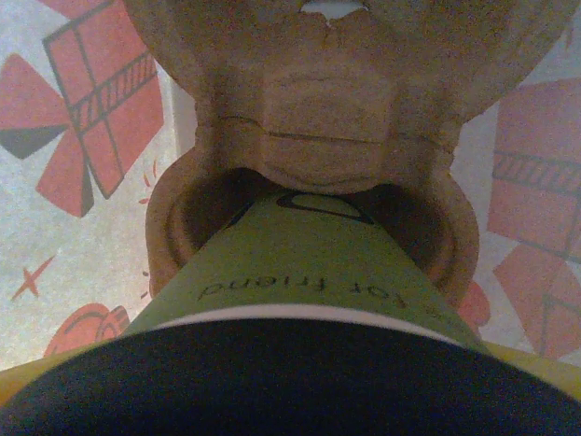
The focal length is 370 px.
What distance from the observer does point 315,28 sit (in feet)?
0.324

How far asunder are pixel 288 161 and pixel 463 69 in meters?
0.048

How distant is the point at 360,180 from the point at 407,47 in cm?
3.7

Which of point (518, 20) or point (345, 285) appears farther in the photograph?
point (518, 20)

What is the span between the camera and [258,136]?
95mm

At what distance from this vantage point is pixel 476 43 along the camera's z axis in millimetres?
90

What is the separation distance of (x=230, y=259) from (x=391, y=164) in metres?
0.052

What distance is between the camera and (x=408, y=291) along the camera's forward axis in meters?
0.067

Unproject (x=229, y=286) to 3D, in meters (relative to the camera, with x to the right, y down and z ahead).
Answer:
(-0.010, 0.011, 0.061)

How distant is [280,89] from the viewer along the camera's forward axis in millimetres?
87

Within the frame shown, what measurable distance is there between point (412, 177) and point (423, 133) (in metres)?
0.012

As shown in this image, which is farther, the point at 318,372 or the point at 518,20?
the point at 518,20

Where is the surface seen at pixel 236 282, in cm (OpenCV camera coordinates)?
(-0.9, 1.1, 6.2)

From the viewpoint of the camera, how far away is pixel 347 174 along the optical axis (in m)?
0.098

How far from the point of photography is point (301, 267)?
0.215ft

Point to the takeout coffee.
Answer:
(297, 263)

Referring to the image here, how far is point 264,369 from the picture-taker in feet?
0.148

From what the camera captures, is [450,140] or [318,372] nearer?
[318,372]
